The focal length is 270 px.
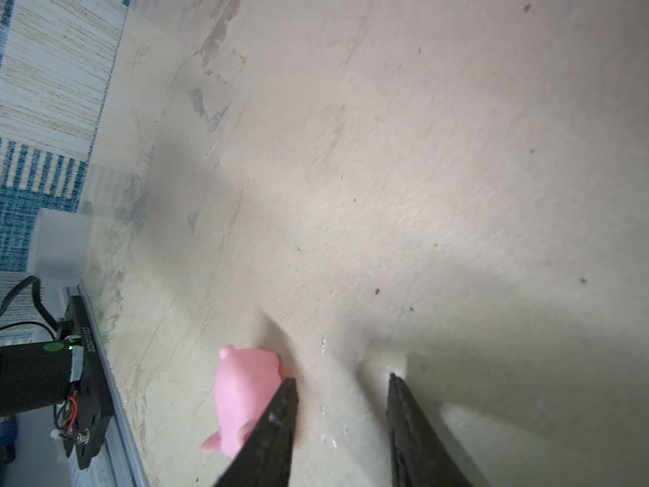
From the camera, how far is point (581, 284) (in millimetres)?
70

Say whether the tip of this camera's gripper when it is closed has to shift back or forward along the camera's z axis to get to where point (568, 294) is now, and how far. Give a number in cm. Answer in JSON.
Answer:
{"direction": "back", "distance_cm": 2.4}

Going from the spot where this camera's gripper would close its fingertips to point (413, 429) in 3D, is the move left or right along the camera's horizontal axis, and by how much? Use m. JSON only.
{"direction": "right", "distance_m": 0.017}

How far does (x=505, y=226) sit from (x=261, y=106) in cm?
15.2

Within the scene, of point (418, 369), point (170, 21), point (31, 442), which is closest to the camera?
point (418, 369)

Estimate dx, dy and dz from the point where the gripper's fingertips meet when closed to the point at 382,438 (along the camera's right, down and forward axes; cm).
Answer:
(1.6, 1.8, 0.6)

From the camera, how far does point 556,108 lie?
0.077 meters

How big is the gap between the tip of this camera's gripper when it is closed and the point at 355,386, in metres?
0.018

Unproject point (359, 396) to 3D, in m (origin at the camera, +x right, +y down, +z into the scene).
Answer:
(0.014, 0.057, 0.109)

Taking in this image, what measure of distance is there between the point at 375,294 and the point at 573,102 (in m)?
0.085

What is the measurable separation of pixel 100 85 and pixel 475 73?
61.8 cm

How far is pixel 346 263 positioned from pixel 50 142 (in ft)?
1.994

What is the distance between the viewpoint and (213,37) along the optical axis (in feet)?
0.747

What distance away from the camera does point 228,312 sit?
6.75 inches

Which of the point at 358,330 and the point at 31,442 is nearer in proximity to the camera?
the point at 358,330

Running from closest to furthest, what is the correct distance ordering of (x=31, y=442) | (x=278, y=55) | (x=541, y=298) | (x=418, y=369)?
(x=541, y=298) < (x=418, y=369) < (x=278, y=55) < (x=31, y=442)

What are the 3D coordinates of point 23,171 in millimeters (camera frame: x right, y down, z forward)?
(-485, -110, 476)

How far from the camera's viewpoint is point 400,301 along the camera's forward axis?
102 mm

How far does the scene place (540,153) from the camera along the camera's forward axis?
7.8cm

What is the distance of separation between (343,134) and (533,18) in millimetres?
77

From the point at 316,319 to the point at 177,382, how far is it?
0.138 meters

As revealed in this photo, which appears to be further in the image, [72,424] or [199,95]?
[72,424]

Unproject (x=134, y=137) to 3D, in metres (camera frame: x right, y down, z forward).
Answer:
(-0.217, -0.114, 0.328)

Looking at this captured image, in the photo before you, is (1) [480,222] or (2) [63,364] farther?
(2) [63,364]

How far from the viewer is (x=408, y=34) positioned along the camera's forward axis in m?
0.112

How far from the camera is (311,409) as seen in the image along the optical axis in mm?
123

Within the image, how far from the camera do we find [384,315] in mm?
105
